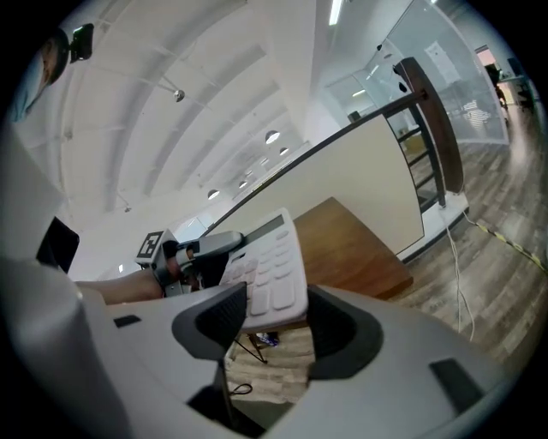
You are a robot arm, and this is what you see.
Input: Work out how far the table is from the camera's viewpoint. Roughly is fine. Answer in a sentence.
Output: From where the picture was taken, the table is about 0.3 metres away.
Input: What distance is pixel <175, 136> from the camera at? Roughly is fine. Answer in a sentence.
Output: The range from the camera to pixel <175, 136> is 2.5 metres.
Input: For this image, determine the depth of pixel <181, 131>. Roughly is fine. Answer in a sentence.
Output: The distance between the lens and pixel <181, 131> is 2.5 metres.
